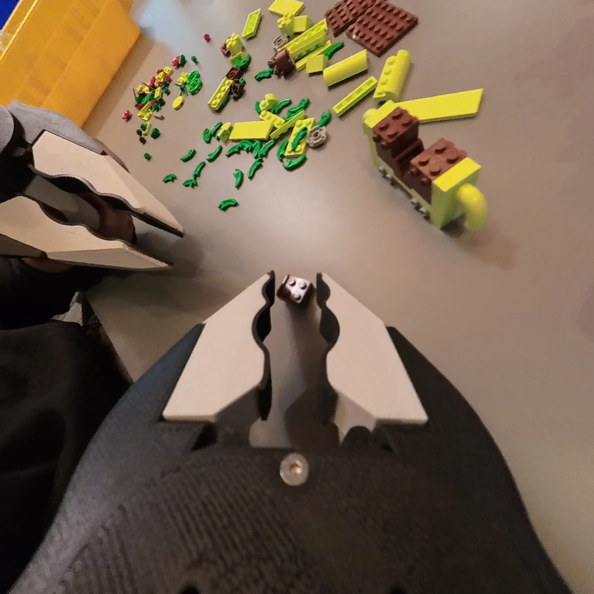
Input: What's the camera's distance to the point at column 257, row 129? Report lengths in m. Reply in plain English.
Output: Seen from the camera, the point at column 257, row 129 lies at a depth of 0.216 m.
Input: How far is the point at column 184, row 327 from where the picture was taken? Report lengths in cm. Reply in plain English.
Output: Measured from the camera, the point at column 184, row 327 is 19.8 cm away.
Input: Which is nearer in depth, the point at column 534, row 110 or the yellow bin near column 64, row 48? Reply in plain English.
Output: In this photo, of the point at column 534, row 110 and the yellow bin near column 64, row 48, the one closer to the camera is the point at column 534, row 110.
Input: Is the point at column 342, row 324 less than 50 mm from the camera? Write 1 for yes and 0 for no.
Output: 0
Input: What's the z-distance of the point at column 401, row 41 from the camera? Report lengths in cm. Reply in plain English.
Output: Looking through the camera, the point at column 401, row 41 is about 17.9 cm away.
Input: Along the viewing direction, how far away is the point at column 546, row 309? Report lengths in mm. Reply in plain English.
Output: From the viewpoint of this photo, the point at column 546, row 309 is 106 mm away.
